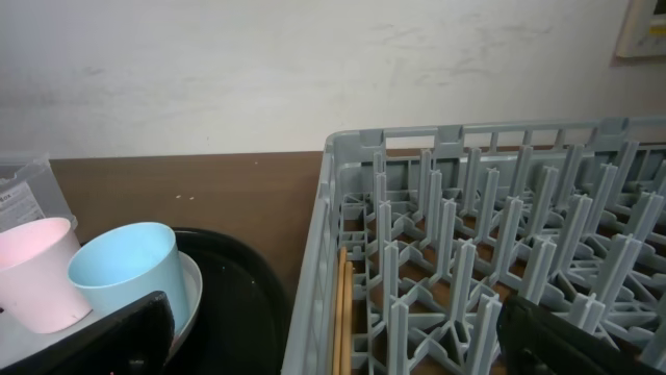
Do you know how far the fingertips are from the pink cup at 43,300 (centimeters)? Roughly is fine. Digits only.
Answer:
30
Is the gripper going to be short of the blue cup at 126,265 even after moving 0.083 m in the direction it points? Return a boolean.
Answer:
True
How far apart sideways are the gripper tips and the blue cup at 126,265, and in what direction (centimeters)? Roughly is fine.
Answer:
17 to the left
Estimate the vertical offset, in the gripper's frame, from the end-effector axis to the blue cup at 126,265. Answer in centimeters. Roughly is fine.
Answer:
11 down
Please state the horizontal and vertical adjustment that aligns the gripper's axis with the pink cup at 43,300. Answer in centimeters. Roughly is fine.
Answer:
24 to the left, 13 down
